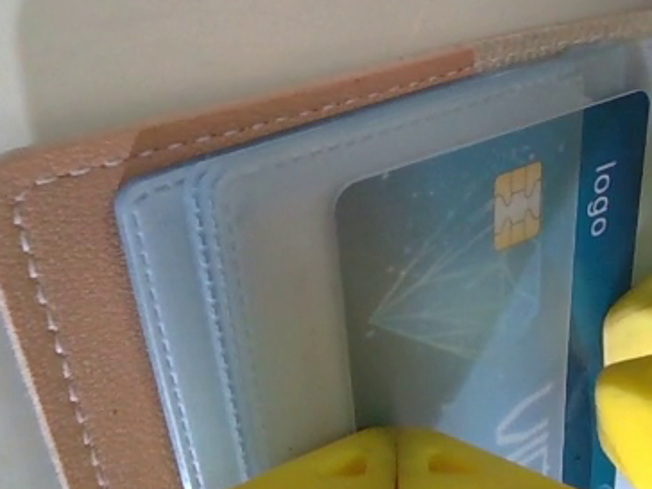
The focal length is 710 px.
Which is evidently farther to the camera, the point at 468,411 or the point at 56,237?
the point at 468,411

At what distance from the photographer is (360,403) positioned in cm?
9.3

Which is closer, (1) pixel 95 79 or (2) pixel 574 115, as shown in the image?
(1) pixel 95 79

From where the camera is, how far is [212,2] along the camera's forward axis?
72 millimetres

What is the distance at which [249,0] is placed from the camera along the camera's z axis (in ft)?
0.24

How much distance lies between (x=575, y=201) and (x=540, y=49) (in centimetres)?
2.3

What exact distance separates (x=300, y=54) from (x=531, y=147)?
3.5 cm

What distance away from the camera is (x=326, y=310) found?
86mm

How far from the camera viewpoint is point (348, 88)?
0.269 feet

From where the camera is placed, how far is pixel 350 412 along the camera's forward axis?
0.303 ft

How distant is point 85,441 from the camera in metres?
0.08

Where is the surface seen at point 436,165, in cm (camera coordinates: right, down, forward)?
(1.4, -1.0, 8.6)

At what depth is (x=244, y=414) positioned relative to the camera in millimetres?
86

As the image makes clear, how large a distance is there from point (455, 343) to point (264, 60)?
0.05 m

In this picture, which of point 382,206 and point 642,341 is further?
point 642,341

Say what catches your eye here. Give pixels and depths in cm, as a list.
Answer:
- dark blue credit card (475, 294): 9.7 cm

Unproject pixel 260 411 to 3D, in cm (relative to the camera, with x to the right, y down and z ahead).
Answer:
(-0.8, 2.0, 8.6)

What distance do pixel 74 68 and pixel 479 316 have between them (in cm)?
6.1
